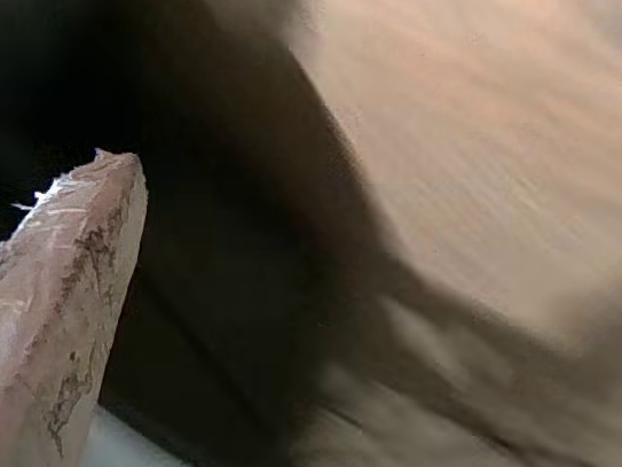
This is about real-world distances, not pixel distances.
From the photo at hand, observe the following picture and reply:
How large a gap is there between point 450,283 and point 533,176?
0.423 ft

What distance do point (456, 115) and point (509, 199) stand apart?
7.7 cm

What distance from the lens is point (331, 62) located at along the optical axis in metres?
0.46

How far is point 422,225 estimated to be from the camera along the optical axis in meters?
0.54

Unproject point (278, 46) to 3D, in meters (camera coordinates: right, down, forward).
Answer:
(-0.019, -0.116, 0.463)

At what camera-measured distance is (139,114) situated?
1.786ft

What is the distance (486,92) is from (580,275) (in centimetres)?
16.9

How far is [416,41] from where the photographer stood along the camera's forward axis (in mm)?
432

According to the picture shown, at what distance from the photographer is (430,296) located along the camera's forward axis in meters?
0.59

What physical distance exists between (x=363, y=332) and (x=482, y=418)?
165 mm

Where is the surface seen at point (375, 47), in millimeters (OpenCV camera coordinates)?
(40, -111, 444)

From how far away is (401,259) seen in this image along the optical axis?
57.2 cm

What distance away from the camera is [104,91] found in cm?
53.7

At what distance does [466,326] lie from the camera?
0.60 m

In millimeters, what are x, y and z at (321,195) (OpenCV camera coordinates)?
(9, -27, 546)

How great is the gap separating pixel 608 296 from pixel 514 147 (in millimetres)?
151

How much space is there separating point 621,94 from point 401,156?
0.15 metres

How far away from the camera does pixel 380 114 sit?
0.48 m
